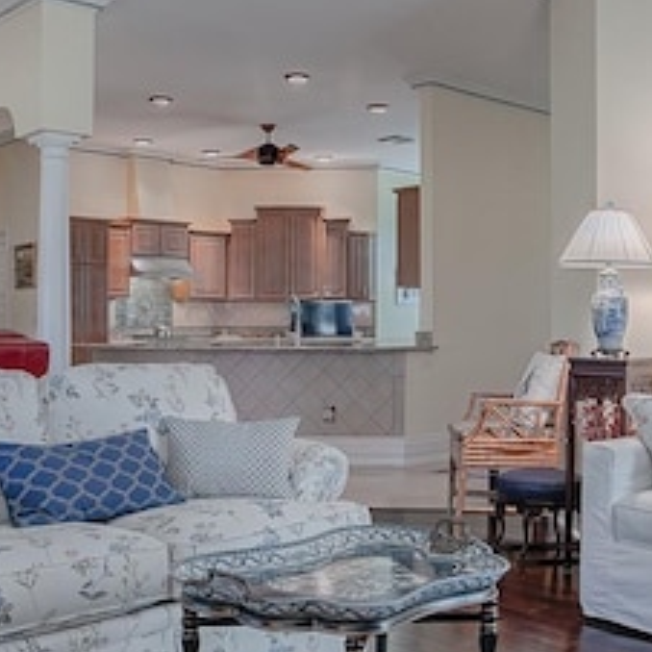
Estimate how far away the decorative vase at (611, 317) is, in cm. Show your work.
Edge pixels: (609, 268), (609, 356)
Real size: about 37.4 cm
Size in pixels = 356 - 268 = 88 px
Focal length: about 970 px
Distance = focal length * real size / size in pixels = 970 * 37.4 / 88 = 412.2 cm
